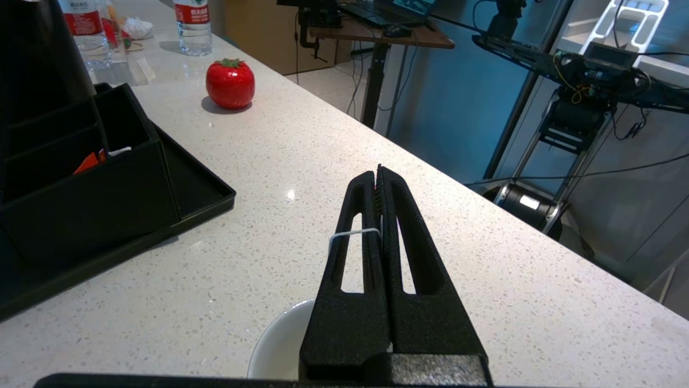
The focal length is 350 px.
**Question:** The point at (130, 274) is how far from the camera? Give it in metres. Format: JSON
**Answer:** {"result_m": 0.317}

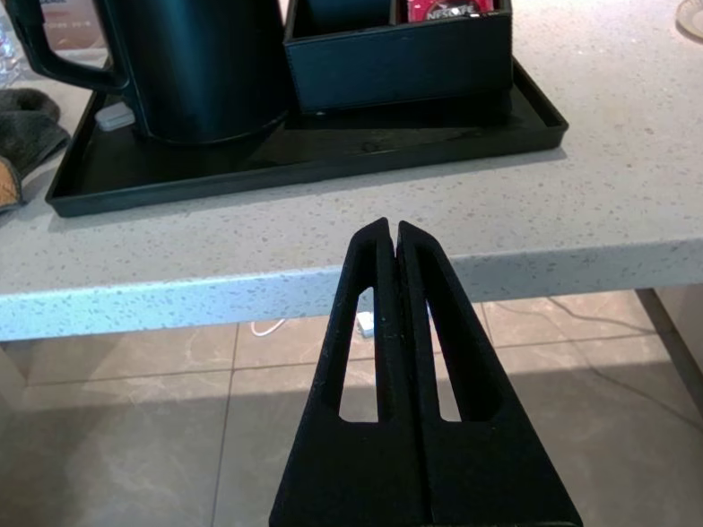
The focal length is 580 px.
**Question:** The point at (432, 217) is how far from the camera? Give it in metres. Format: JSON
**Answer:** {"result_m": 0.378}

